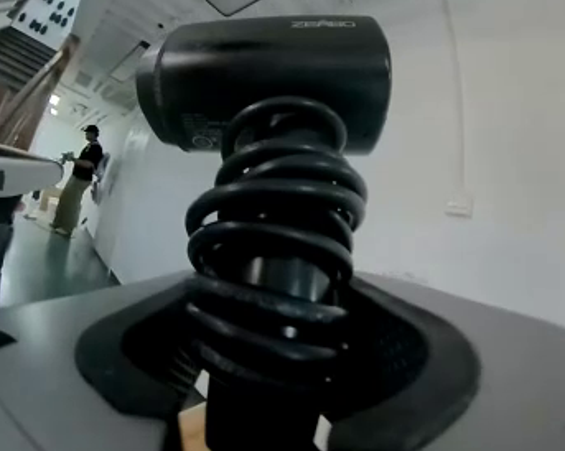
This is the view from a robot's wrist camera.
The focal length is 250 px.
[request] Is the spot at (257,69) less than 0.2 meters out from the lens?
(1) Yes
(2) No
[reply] 1
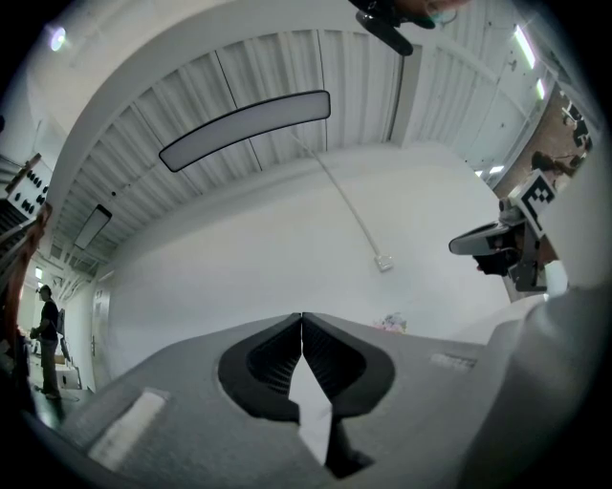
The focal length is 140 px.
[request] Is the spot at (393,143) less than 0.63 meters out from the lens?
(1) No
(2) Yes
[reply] 1
